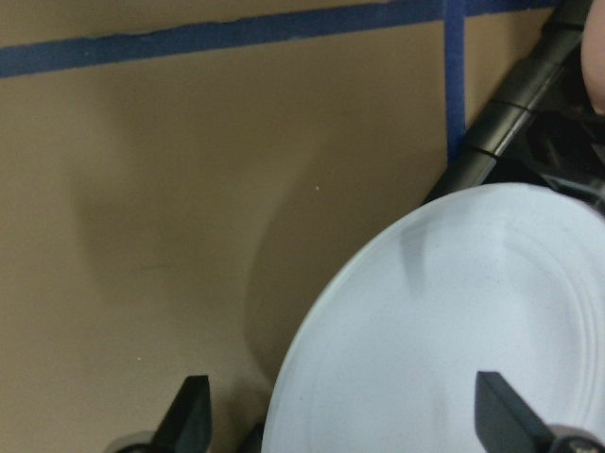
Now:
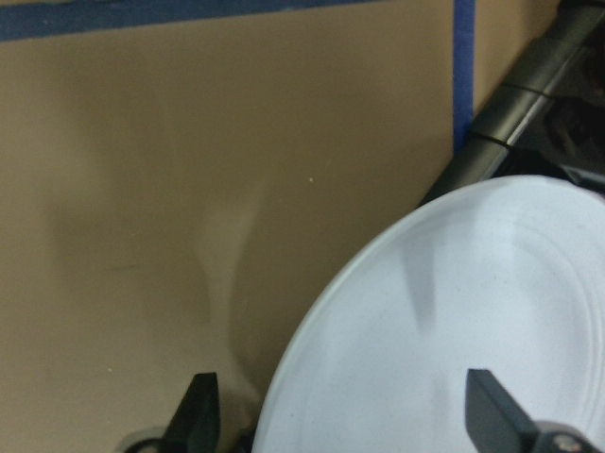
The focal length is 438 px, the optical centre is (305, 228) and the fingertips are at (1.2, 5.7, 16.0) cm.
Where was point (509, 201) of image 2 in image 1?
[498, 206]
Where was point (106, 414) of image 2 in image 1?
[136, 399]
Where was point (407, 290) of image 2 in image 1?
[408, 288]
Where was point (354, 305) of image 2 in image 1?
[358, 301]
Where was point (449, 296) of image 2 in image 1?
[445, 295]
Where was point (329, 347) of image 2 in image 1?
[333, 340]
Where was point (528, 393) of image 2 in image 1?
[525, 387]
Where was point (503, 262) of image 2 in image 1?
[495, 263]
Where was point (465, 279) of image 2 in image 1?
[460, 279]
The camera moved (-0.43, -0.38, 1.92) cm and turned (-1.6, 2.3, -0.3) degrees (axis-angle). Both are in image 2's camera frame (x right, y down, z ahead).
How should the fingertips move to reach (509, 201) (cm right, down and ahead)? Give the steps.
Match in image 1: (498, 206)
Lens distortion: small
Corrected for the turn = (498, 206) rotated by (1.6, -2.3, 0.3) degrees = (478, 195)
Disparity in x = 478 - 509 = -31 px
Pixels from centre = 478 - 305 = 173 px
Depth = (focal length * move right - pixels from centre * move ahead) / disparity = (438 * (-0.43) - 173 * 1.92) / (-31) = (-188.34 - 332.16) / (-31) = -520.5 / (-31) = 16.8 cm
Right of the camera = (x - centre x) * depth / focal length = (509 - 305) * 16.8 / 438 = 7.8 cm
Down from the camera = (y - centre y) * depth / focal length = (201 - 228) * 16.8 / 438 = -1.0 cm
From the fingertips = (right, down, depth) - fingertips = (7.8, -1.0, 16.8) - (1.2, 5.7, 16.0) = (6.6, -6.7, 0.8) cm
Would the fingertips close on that exact spot? no
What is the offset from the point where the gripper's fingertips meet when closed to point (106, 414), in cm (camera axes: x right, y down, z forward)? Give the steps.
Match in image 1: (136, 399)
Lens distortion: small
Corrected for the turn = (136, 399) rotated by (1.6, -2.3, 0.3) degrees = (117, 387)
Disparity in y = 387 - 414 = -27 px
Pixels from centre = 387 - 228 = 159 px
Depth = (focal length * move down - pixels from centre * move ahead) / disparity = (438 * (-0.38) - 159 * 1.92) / (-27) = (-166.44 - 305.28) / (-27) = -471.72 / (-27) = 17.5 cm
Right of the camera = (x - centre x) * depth / focal length = (106 - 305) * 17.5 / 438 = -8.0 cm
Down from the camera = (y - centre y) * depth / focal length = (414 - 228) * 17.5 / 438 = 7.4 cm
From the fingertips = (right, down, depth) - fingertips = (-8.0, 7.4, 17.5) - (1.2, 5.7, 16.0) = (-9.2, 1.7, 1.5) cm
Would the fingertips close on that exact spot? no
